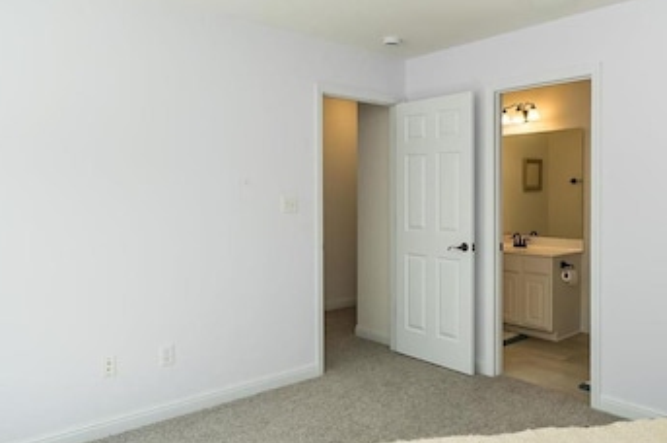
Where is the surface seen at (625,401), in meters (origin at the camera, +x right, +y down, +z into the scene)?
(1.71, 1.05, 3.04)

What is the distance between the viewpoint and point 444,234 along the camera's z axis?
404 cm

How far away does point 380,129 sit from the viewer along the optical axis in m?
4.82

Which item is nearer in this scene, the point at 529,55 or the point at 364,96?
the point at 529,55

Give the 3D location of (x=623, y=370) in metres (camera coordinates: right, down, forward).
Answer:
(1.70, 0.87, 3.05)

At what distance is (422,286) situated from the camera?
4.24m

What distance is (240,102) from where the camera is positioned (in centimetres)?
357

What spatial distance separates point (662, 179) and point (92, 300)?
314 centimetres

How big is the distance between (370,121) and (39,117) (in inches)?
107

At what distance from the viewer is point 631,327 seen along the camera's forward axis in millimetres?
3023

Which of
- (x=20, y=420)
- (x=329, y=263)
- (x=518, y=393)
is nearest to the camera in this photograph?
(x=20, y=420)

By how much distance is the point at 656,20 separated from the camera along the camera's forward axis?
9.55ft

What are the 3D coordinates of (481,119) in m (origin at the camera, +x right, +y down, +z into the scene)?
(1.06, -0.72, 3.87)

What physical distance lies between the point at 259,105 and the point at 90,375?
73.3 inches

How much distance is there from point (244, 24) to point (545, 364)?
3236mm

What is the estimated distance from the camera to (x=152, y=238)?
3.24 meters

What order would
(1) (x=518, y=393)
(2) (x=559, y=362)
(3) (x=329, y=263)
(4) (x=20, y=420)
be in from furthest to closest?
(3) (x=329, y=263) → (2) (x=559, y=362) → (1) (x=518, y=393) → (4) (x=20, y=420)

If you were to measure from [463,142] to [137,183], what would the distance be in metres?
2.14

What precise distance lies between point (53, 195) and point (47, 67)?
63 centimetres

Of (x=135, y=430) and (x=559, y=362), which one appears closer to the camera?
(x=135, y=430)

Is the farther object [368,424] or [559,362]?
[559,362]

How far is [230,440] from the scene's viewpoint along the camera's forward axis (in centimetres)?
294

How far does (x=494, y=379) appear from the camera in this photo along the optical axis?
12.3 ft
